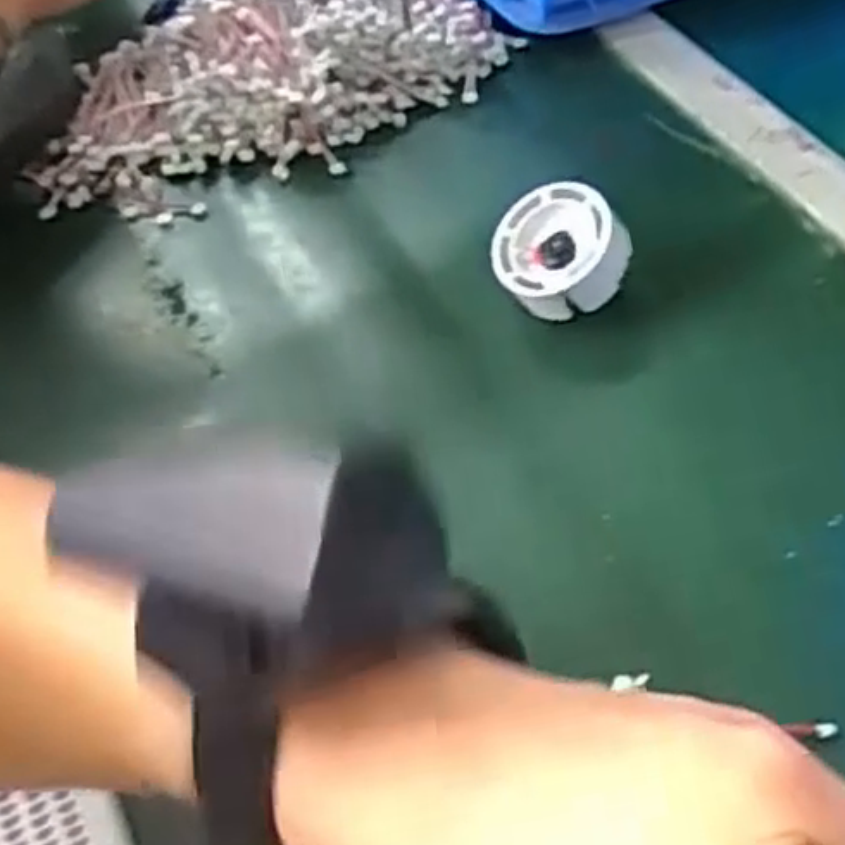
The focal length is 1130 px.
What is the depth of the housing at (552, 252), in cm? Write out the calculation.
Edge pixels: (559, 181), (559, 324)
Real size ≈ 6.1 cm
Size in the image = 324 − 181 = 143 px
Distance = focal length × real size / size in the image = 1130 × 6.1 / 143 = 48.2 cm
